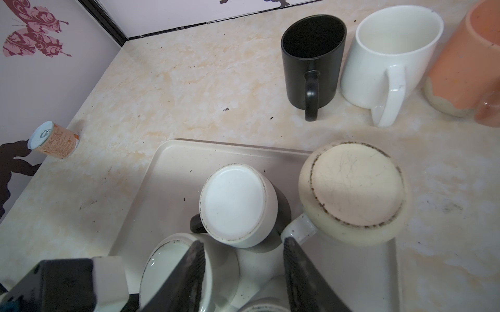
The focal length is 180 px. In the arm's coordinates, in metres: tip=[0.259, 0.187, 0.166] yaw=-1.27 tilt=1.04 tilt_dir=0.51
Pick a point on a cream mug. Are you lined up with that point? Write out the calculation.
Cream mug: pixel (354, 186)
Spot straight below the gripper: (281, 253)
Error right in the picture: about 0.077 m
Error up in the picture: about 0.041 m
Picture right, in the arm's axes = (cos(yaw), sin(yaw)) = (cos(-1.27), sin(-1.27)) = (0.296, -0.955)
Picture up, in the arm's axes = (-sin(yaw), cos(yaw)) = (0.955, 0.296)
Move = error right * picture right + error up * picture up = 0.077 * (0.296, -0.955) + 0.041 * (0.955, 0.296) = (0.062, -0.061) m
Target = tip + move = (0.259, 0.187) + (0.062, -0.061) = (0.321, 0.126) m
Distance to move = sqrt(0.062^2 + (-0.061)^2) = 0.087 m
Lined up (within 0.02 m)? 0.087 >= 0.02, so no
